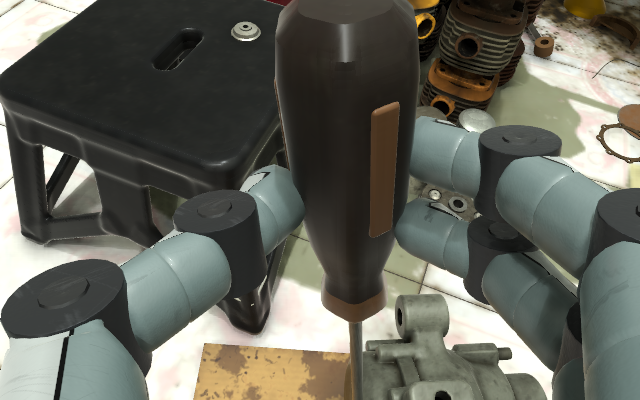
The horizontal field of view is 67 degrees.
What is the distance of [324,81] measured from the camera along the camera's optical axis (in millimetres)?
90

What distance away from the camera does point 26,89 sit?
46.5 centimetres

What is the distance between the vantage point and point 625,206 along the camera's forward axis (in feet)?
0.241

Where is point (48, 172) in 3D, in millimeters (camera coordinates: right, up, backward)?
(-400, 41, -712)

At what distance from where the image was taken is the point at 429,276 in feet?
2.148

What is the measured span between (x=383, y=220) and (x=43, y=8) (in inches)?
42.33

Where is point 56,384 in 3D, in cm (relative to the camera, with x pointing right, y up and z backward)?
(-3.5, -2.5, -6.5)

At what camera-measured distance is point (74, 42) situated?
513 mm

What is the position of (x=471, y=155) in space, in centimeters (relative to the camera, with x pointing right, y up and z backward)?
(3.2, 0.9, -10.2)

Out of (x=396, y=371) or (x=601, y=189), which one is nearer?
(x=601, y=189)

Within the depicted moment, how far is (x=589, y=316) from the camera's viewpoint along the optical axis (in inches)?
2.50

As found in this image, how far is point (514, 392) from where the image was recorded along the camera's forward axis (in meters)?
0.447

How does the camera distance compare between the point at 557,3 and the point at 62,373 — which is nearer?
the point at 62,373

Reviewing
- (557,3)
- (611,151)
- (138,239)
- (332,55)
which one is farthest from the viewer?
(557,3)

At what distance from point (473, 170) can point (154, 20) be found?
1.752 ft

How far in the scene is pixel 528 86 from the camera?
919 mm

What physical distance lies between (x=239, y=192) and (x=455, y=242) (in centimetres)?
5.2

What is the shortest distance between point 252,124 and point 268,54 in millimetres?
109

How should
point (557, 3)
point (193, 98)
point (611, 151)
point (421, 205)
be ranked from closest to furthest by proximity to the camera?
point (421, 205) → point (193, 98) → point (611, 151) → point (557, 3)

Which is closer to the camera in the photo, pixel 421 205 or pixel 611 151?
pixel 421 205

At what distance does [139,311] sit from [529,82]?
0.978m

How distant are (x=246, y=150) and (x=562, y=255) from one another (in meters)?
0.380

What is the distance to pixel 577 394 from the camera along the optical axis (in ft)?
0.246
